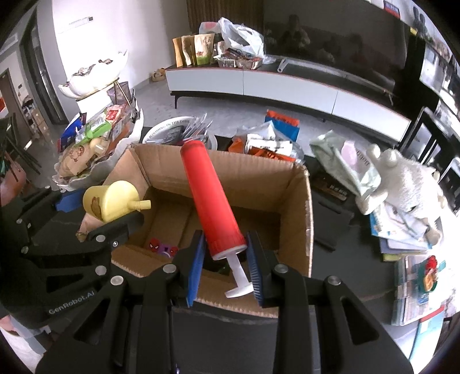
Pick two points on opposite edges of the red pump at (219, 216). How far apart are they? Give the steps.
Actual size ≈ 2.3 cm
Edge pixels: (200, 223), (232, 212)
Apparent size = √((232 − 200)² + (223 − 212)²) = 34 px
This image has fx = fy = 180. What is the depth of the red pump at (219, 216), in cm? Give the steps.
Distance from the camera = focal length × actual size ÷ apparent size = 180 × 2.3 ÷ 34 = 12.2 cm
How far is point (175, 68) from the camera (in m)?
1.145
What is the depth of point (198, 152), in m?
0.144
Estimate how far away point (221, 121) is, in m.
1.281
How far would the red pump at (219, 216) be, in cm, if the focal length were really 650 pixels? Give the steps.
Distance from the camera = focal length × actual size ÷ apparent size = 650 × 2.3 ÷ 34 = 44.0 cm
